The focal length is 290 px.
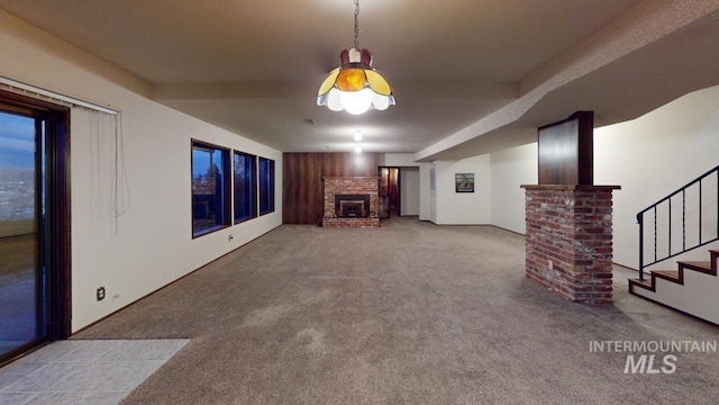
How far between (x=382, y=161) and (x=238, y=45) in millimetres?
7467

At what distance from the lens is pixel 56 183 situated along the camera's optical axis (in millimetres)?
2432

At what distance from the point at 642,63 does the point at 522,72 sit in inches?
40.2

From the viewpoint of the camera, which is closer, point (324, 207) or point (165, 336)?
point (165, 336)

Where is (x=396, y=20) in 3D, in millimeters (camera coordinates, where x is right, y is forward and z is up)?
(255, 2021, 1269)

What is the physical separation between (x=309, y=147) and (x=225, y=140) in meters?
2.92

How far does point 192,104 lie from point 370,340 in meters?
3.36

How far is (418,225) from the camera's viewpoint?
29.5 ft

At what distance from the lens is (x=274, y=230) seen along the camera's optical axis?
27.0 feet

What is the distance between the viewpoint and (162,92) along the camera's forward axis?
331 centimetres

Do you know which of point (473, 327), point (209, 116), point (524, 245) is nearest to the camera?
point (473, 327)

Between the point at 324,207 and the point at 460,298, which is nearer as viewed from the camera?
the point at 460,298

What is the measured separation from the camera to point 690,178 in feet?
11.7

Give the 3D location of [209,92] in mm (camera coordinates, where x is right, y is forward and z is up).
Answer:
(-1706, 3287, 1246)

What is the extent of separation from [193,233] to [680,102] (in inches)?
271

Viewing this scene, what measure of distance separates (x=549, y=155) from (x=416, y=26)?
108 inches

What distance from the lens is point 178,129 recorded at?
395 centimetres

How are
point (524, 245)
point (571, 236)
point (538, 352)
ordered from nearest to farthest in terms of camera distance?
point (538, 352), point (571, 236), point (524, 245)

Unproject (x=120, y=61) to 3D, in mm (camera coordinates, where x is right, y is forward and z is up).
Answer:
(-2233, 2703, 1319)

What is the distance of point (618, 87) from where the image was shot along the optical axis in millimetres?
2516

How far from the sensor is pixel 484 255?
5.26 meters

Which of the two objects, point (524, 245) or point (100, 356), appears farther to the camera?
point (524, 245)

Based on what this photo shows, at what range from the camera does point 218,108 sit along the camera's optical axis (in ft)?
12.4
